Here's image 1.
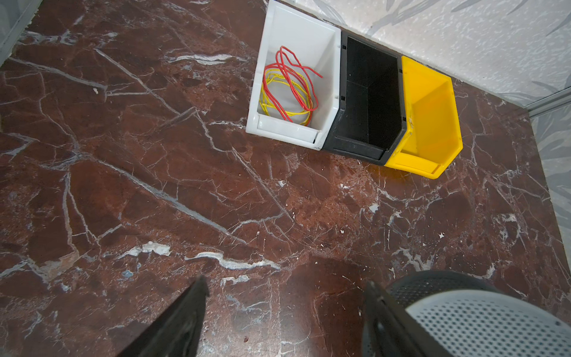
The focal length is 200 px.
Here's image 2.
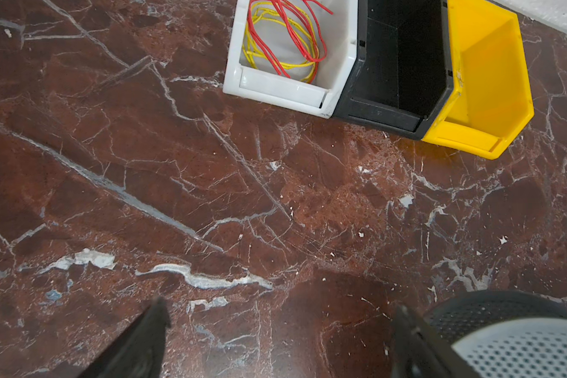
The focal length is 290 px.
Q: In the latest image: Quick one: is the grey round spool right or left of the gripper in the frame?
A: right
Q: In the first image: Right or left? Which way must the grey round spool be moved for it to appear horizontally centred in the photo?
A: left
